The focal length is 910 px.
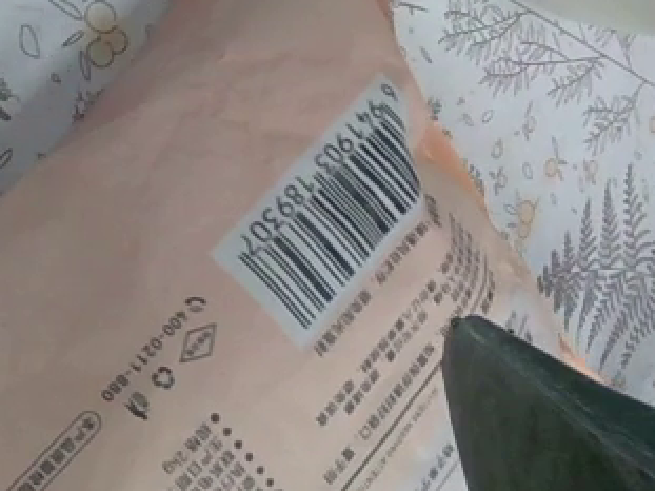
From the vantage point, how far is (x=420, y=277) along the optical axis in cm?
23.5

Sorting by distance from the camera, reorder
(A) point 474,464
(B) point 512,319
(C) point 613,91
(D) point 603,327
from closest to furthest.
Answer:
(A) point 474,464 < (B) point 512,319 < (C) point 613,91 < (D) point 603,327

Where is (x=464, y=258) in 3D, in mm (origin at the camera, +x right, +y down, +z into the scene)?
(35, 3, 246)

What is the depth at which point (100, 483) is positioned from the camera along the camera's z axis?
0.624ft

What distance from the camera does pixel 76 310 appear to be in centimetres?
18.9

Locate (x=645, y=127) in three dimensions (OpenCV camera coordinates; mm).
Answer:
(151, -57, 460)

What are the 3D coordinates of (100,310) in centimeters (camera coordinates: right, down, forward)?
(-4.9, 1.4, 19.1)

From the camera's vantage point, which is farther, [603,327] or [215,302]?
[603,327]

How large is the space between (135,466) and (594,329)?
1.028 ft

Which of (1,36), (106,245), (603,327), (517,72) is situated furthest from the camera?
(603,327)

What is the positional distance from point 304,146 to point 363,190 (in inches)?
0.75

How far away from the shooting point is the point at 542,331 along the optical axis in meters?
0.274

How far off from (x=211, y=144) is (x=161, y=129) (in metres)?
0.012

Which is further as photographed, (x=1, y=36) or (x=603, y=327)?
(x=603, y=327)

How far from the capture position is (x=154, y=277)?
19.7 cm

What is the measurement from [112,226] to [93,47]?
0.069 meters

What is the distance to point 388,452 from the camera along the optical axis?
231mm

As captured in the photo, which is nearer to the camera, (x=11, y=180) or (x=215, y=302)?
(x=215, y=302)

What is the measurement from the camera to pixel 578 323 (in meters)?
0.447

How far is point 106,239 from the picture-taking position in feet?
0.636

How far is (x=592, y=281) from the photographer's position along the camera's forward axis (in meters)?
0.448

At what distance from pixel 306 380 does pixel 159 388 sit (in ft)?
0.122

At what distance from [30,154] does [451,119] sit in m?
0.175
